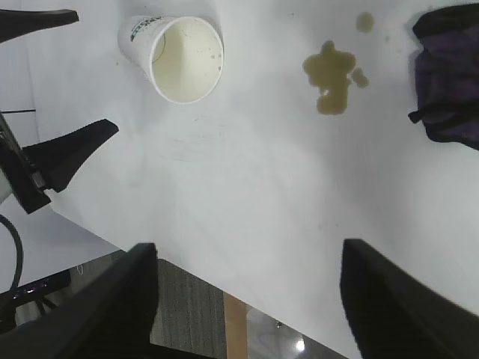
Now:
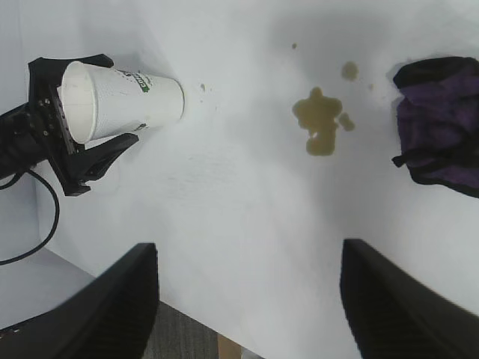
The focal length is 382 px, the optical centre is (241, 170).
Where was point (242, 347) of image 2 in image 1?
[248, 305]
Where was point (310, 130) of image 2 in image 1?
[321, 87]
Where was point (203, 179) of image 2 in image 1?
[209, 140]
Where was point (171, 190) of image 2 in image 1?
[177, 152]
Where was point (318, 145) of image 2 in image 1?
[329, 103]
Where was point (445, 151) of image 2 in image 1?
[465, 105]
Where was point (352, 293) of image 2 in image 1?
on the gripper
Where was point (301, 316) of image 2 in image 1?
[308, 276]
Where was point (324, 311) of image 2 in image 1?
[331, 271]
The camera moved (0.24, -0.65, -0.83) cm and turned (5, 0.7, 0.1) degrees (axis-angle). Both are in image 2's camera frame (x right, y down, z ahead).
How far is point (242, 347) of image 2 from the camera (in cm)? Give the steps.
In image 1: (248, 305)
Lens distortion: small
Without the rotation = (248, 305) rotated by (-5, -0.7, -0.1) degrees = (244, 344)
Disparity in y = 344 - 347 = -3 px, too small to triangulate
Depth by eye ~ 44.2 cm
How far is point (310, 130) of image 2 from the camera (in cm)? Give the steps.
In image 1: (321, 87)
Lens distortion: small
Without the rotation = (321, 87) rotated by (-5, -0.7, -0.1) degrees = (315, 121)
Disparity in y = 121 - 130 = -9 px, too small to triangulate
Depth by eye ~ 35.4 cm
